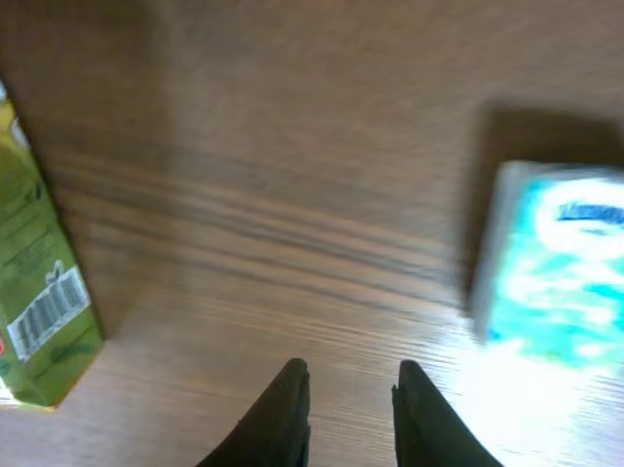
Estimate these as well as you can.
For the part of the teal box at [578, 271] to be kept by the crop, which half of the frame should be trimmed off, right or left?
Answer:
left
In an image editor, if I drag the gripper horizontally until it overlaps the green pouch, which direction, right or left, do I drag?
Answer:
left
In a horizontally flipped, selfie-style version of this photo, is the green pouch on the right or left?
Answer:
right
